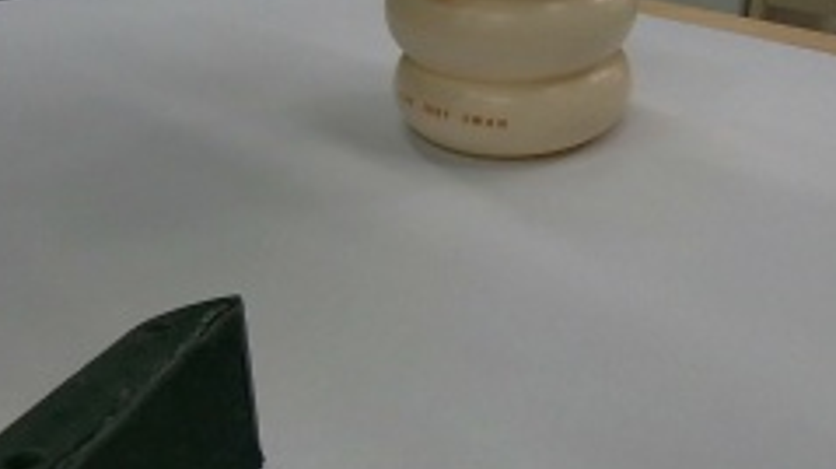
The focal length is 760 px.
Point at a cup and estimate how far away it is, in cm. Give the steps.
Position in the image: (512, 8)
Opposite edges: (386, 8), (634, 8)
Span in pixels = 634 - 386 = 248 px
Actual span: about 9.8 cm
Depth = focal length * actual span / span in pixels = 760 * 9.8 / 248 = 30.0 cm
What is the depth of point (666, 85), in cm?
37.9
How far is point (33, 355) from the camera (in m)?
0.222
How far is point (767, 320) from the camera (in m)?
0.231
